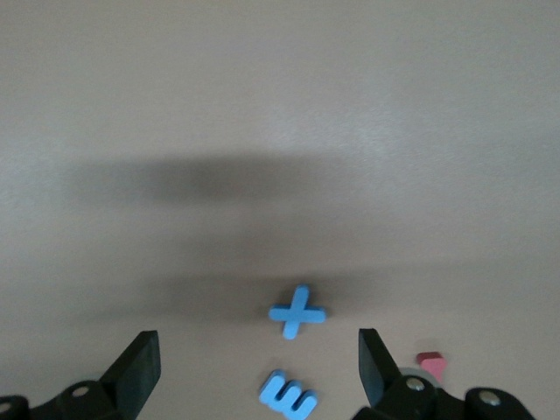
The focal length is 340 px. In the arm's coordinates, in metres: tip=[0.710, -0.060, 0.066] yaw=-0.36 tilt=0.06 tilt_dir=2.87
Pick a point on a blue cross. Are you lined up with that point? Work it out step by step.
Blue cross: at (297, 312)
Spot straight below the gripper: (270, 288)
Gap right in the picture ≈ 0.018 m
Gap up in the picture ≈ -0.014 m
Picture right, in the arm's axes = (cos(yaw), sin(yaw)) = (cos(-0.36), sin(-0.36)) = (0.936, -0.352)
Picture up, in the arm's axes = (-sin(yaw), cos(yaw)) = (0.352, 0.936)
Move = gap right * picture right + gap up * picture up = 0.018 * (0.936, -0.352) + (-0.014) * (0.352, 0.936) = (0.012, -0.019) m
New position = tip + move = (0.710, -0.060) + (0.012, -0.019) = (0.722, -0.079) m
Length of the move = sqrt(0.012^2 + (-0.019)^2) = 0.022 m
Lined up (within 0.02 m)? 0.022 >= 0.02, so no
